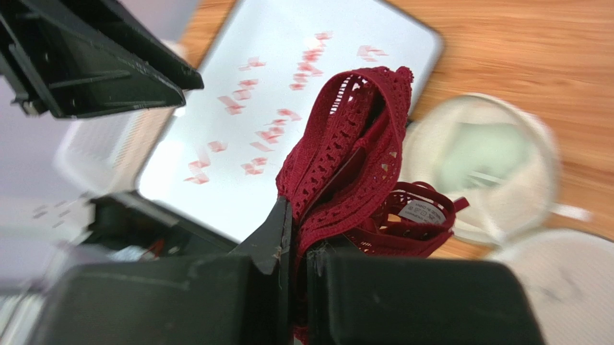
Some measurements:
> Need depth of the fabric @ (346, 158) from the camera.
approx. 10.5 cm
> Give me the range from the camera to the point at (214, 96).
approx. 42.8 cm
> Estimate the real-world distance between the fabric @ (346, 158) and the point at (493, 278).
approx. 7.4 cm
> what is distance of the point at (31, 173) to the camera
approx. 70.4 cm
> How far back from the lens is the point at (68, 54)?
approx. 18.8 cm
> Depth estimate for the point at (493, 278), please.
approx. 3.3 cm
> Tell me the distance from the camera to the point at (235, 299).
approx. 3.3 cm
